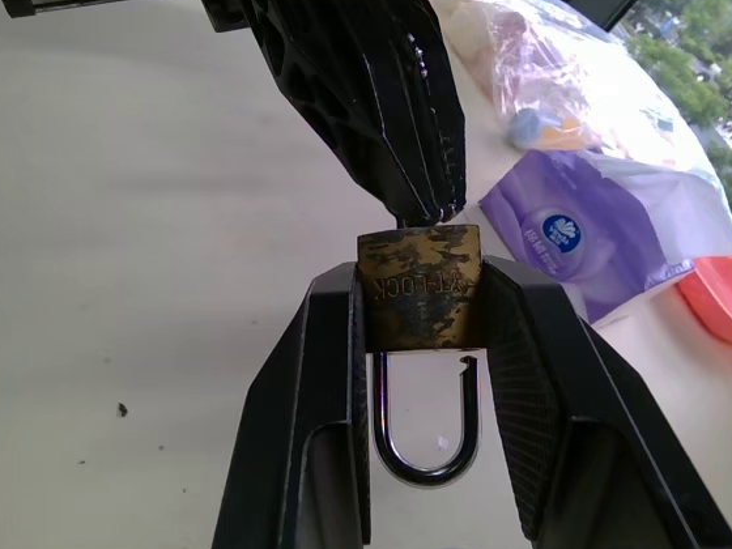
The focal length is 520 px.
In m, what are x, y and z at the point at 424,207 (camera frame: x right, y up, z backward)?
(0.013, 0.015, -0.111)

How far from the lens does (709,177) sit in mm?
344

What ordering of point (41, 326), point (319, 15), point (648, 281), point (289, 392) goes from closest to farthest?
point (289, 392) → point (319, 15) → point (41, 326) → point (648, 281)

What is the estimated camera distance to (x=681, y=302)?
449mm

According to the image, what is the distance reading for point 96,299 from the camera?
199mm

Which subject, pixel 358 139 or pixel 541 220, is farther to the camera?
pixel 541 220

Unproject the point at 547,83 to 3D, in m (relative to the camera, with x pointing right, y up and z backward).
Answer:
(0.162, 0.172, -0.458)

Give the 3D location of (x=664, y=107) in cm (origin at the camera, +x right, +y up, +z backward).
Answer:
(23.4, 13.1, -40.0)

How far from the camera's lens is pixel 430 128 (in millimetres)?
108

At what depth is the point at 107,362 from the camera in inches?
7.39

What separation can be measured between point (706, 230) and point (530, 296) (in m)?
0.292

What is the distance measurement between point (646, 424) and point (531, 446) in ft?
0.048

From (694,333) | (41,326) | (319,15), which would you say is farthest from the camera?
(694,333)

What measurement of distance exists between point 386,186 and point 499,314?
0.042 m

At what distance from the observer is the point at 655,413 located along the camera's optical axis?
0.063 metres

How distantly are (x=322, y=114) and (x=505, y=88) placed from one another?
0.421 meters

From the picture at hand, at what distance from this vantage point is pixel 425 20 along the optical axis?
10.4 centimetres

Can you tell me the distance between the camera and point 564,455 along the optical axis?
0.207ft

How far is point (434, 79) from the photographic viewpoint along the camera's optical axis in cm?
10.7

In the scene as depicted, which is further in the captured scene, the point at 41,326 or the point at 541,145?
the point at 541,145

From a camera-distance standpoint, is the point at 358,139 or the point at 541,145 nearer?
the point at 358,139

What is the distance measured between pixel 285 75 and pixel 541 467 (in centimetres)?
9.3

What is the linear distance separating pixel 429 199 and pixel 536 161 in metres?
0.253
